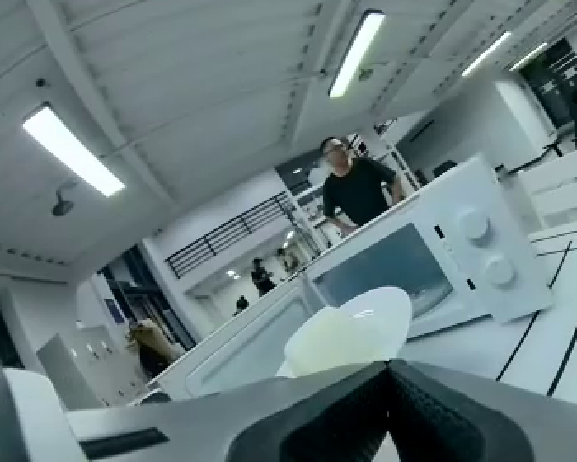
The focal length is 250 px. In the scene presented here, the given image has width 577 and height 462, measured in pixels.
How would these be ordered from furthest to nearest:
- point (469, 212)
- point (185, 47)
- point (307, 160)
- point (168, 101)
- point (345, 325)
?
point (307, 160)
point (168, 101)
point (185, 47)
point (469, 212)
point (345, 325)

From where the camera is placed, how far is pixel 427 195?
0.292 meters

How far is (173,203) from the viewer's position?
369.6cm

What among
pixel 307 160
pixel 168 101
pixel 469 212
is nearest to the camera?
pixel 469 212

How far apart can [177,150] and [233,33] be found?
1.523 metres

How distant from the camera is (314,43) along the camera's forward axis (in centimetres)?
223.4

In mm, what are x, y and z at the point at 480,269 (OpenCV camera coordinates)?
(263, 55, 274)

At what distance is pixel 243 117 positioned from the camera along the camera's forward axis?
3103mm

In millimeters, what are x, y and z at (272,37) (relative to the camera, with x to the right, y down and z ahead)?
(-267, -1765, 2081)

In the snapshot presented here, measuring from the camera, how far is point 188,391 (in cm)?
32.3

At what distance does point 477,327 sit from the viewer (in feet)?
1.061

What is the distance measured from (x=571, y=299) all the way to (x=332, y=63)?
3210mm

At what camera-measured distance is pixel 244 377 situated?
385 millimetres

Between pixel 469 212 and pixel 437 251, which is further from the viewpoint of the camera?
pixel 437 251

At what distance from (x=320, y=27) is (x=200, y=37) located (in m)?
1.076

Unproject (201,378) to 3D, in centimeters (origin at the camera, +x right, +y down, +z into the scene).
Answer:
(-13.5, 20.4, 34.1)

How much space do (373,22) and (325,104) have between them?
1856 millimetres

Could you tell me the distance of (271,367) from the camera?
16.63 inches

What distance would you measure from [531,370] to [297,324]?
0.414 meters

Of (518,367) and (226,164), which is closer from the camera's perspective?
(518,367)

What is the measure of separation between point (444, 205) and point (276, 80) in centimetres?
295.5

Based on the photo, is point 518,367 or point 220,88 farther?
point 220,88

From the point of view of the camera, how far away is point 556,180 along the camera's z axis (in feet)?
2.058
